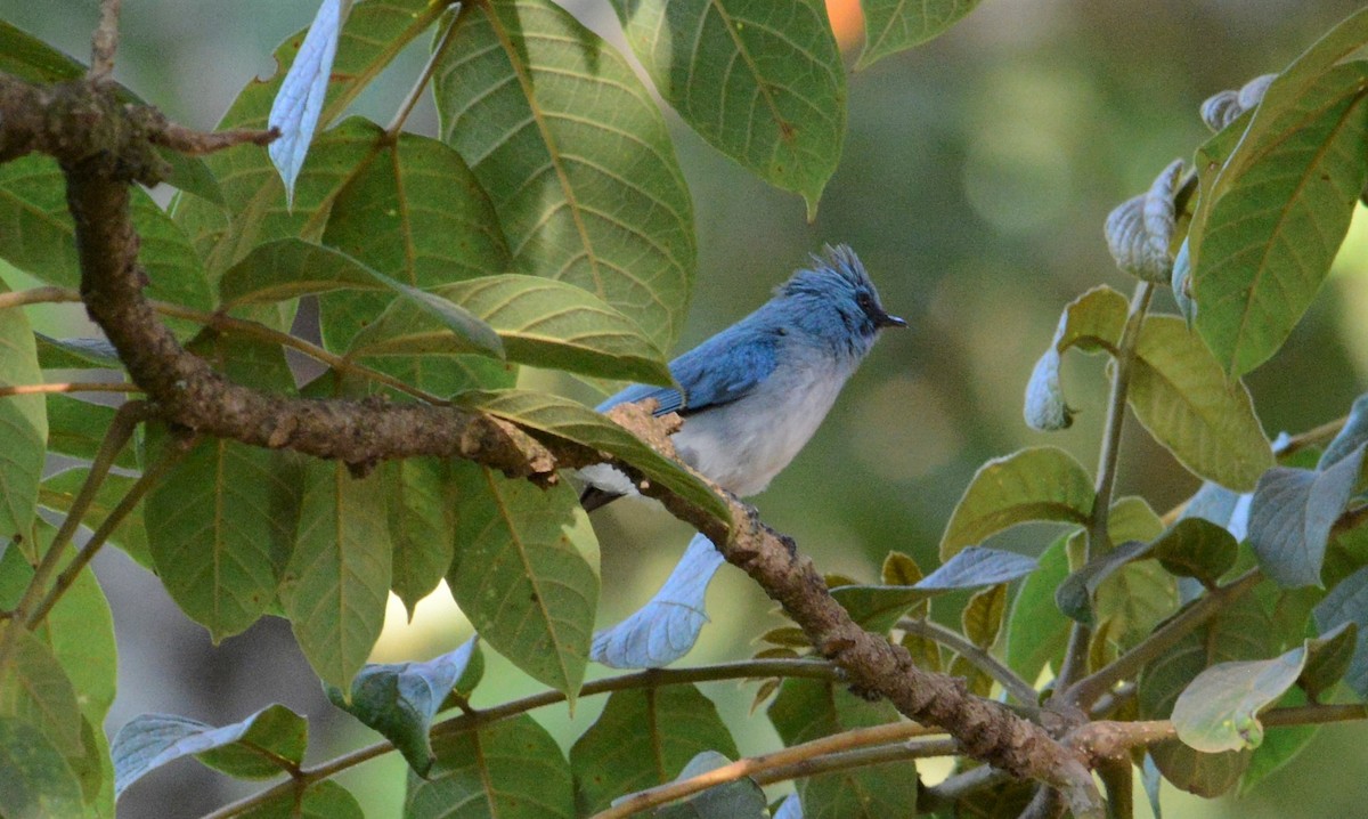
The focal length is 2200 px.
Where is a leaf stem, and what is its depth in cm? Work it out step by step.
Pixel: (1108, 468)
Endpoints: (1063, 689), (1141, 282)
Size in the image = sqrt((1141 - 1063)^2 + (689 - 282)^2) = 414 px
Physical size ≈ 10.9 cm
Distance from the camera = focal length * physical size / size in the image = 2200 * 10.9 / 414 = 57.9 cm
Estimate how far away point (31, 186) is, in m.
0.458
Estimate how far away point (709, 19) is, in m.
0.506
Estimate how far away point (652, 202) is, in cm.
51.5
